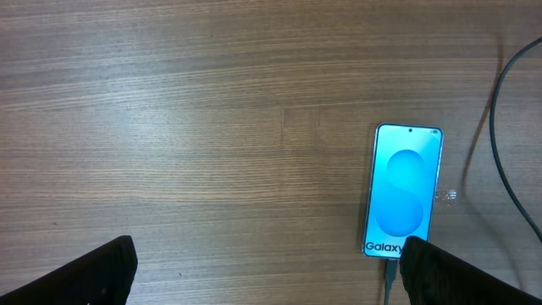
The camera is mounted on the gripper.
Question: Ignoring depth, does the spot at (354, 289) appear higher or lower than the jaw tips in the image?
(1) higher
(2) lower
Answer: (2) lower

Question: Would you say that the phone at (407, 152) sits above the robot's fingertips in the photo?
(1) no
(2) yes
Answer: (2) yes

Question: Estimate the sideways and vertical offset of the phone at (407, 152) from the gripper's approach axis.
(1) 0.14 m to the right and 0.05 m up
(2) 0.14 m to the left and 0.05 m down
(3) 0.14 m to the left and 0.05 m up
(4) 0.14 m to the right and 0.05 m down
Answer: (4) 0.14 m to the right and 0.05 m down

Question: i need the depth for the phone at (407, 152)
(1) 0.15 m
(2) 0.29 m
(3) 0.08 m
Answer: (2) 0.29 m

